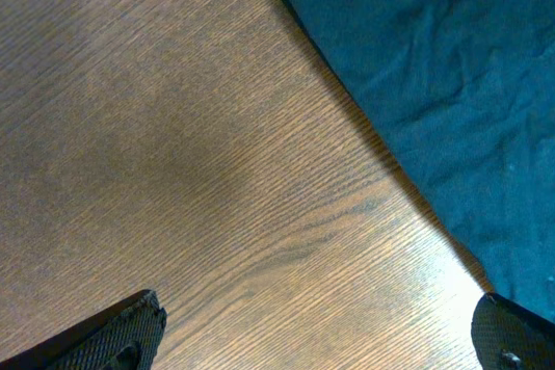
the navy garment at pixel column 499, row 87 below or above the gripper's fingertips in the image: Above
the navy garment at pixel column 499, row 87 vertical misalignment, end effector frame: Up: 4.3 centimetres
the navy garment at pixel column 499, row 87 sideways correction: Right: 10.0 centimetres
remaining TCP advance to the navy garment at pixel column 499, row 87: 12.0 centimetres
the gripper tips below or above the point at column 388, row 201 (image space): Below
